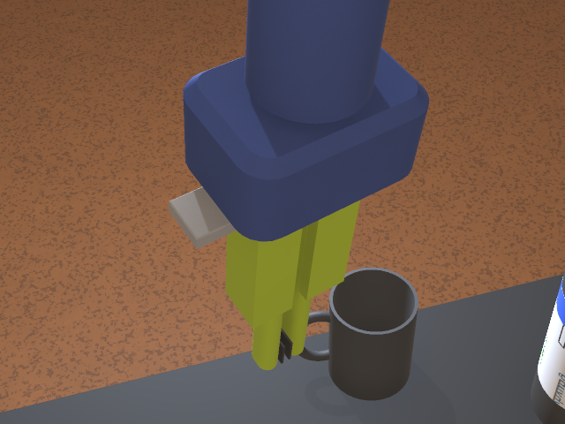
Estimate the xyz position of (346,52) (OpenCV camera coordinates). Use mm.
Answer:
(18, -46, 253)

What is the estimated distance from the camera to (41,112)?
7.260 ft

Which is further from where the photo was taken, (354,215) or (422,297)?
(422,297)

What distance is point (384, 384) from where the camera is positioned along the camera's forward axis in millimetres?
821

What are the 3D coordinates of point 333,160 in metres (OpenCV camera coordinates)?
(0.016, -0.016, 0.278)

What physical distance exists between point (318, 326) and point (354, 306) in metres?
0.840

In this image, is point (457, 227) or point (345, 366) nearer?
point (345, 366)

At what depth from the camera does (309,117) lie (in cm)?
27.1

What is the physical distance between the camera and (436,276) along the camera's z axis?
177.5 centimetres

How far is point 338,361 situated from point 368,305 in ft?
0.229

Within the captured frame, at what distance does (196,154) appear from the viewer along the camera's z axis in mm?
297

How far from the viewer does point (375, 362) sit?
796mm

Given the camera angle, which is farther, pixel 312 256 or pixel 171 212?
pixel 312 256

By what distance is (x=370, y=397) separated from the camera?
2.734 feet

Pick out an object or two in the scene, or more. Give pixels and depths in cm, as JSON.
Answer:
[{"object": "mug", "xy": [364, 352], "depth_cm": 78.7}]

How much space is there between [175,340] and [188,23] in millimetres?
1147

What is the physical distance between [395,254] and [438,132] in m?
0.428

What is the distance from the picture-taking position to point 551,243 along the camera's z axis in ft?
6.019
